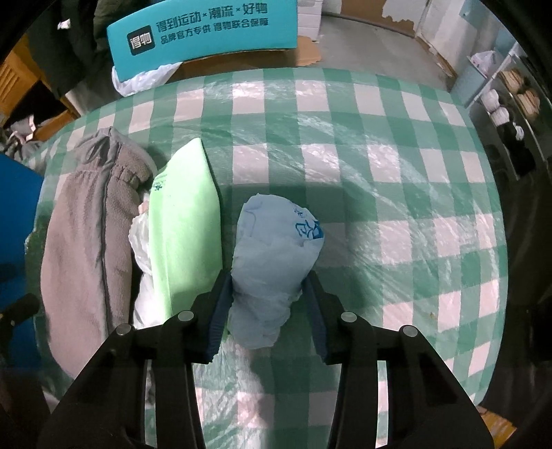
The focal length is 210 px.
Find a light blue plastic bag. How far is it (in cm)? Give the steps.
Location: (276, 238)
Edges: (232, 260), (301, 287)
Apparent size = √((301 − 232)² + (287 − 260)²) = 74 px
Actual size ≈ 4.1 cm
Distance from the camera = focal length × actual size / apparent size = 210 × 4.1 / 74 = 11.6 cm
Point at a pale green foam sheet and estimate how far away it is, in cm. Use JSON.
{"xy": [184, 227], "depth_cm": 12.8}
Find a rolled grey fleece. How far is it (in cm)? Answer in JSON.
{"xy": [86, 235], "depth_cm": 10.9}
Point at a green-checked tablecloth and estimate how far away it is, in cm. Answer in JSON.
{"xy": [379, 172], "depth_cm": 16.1}
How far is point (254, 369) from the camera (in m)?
0.134
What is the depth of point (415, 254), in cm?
14.5
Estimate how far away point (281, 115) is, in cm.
17.1
